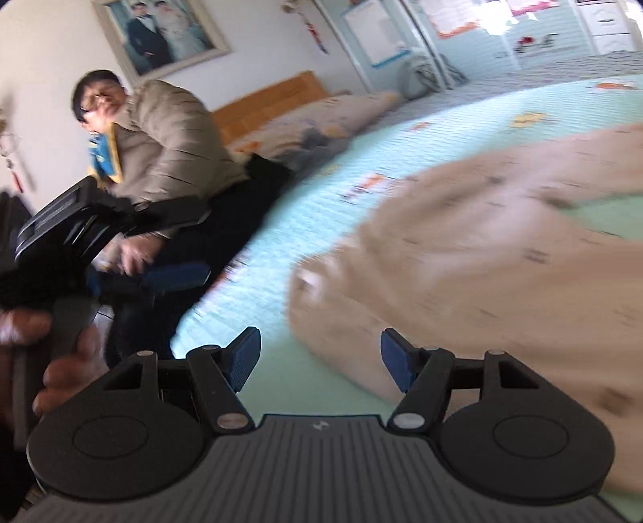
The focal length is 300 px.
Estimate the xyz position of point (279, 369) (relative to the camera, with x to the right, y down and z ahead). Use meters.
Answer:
(-0.032, 0.077, 0.210)

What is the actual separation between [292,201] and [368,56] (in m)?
2.437

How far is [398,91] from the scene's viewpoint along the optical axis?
236.6cm

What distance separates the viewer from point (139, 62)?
4.424ft

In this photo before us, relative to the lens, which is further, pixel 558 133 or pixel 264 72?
pixel 264 72

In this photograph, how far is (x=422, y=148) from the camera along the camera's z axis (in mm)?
518

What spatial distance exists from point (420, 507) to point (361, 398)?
120 millimetres

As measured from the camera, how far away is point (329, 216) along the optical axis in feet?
1.490

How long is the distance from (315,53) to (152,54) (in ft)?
4.564

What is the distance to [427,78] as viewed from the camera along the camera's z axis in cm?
211.0

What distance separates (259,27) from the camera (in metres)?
1.835

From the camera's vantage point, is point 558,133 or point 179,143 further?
point 179,143

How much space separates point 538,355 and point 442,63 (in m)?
2.645

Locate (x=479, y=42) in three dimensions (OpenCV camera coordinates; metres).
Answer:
(1.204, -1.705, 1.595)

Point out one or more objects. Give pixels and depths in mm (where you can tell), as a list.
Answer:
- beige puffer jacket (168, 136)
- wooden headboard (273, 100): 1751 mm

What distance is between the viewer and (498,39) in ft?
4.800

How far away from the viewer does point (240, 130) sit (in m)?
1.624

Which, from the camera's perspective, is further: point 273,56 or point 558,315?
point 273,56
